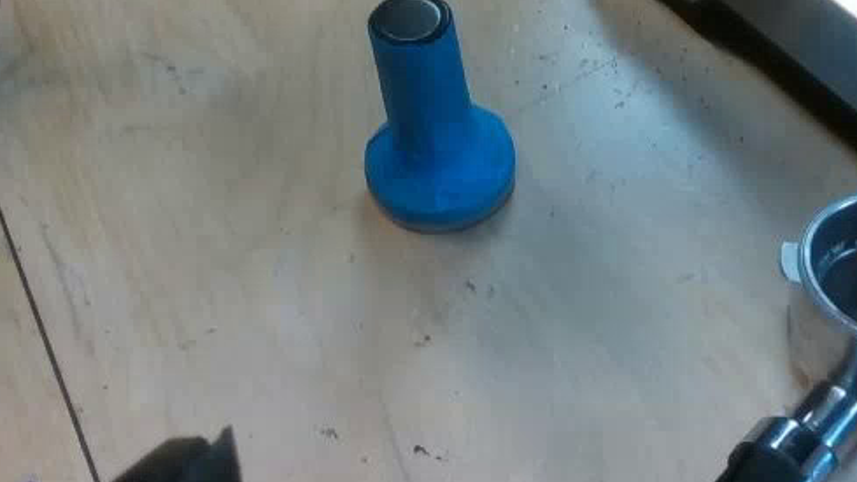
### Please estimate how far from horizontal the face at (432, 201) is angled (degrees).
about 42 degrees

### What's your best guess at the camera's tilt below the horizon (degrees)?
about 51 degrees

